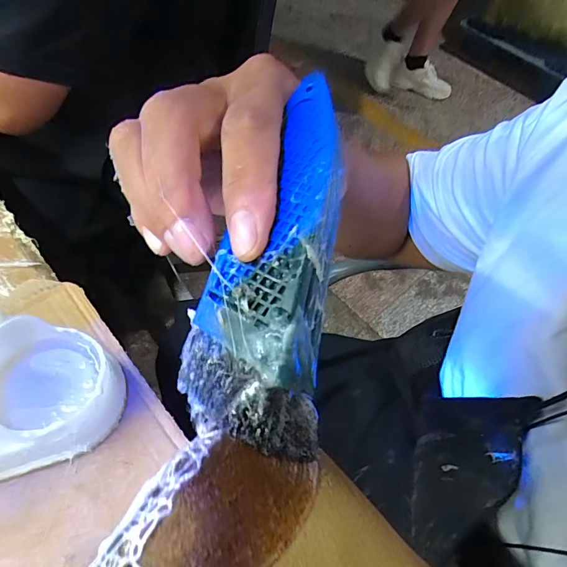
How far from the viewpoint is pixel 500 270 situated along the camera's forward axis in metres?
0.273

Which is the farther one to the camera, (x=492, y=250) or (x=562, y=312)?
(x=492, y=250)

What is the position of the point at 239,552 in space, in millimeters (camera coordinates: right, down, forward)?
(-8, 52, 78)

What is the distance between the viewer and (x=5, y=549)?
28.8 cm

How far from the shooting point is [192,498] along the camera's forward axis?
3.21 inches

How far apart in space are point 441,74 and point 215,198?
7.861 ft

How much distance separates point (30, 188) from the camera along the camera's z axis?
64.2 cm

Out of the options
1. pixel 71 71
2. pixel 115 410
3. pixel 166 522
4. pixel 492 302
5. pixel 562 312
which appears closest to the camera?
pixel 166 522

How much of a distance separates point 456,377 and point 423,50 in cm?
227.6

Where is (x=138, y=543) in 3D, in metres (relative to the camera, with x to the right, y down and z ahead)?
(-0.027, 0.049, 0.076)

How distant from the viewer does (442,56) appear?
87.65 inches

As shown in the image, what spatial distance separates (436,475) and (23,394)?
31.2 centimetres

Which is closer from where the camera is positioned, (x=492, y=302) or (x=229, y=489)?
(x=229, y=489)

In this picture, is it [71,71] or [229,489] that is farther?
[71,71]

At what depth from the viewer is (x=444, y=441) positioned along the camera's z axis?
0.944 ft

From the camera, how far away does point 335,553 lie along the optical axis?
86 mm

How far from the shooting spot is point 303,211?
135mm

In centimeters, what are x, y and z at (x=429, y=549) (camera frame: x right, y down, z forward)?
(9.1, 16.6, 25.2)

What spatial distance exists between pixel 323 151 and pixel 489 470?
21.4 centimetres

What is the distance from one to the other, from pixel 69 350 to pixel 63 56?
0.356m

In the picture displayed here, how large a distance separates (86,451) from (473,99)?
2.420m

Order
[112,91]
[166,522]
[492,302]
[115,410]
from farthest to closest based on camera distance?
[112,91] > [115,410] > [492,302] > [166,522]

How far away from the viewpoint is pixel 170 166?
12.2cm
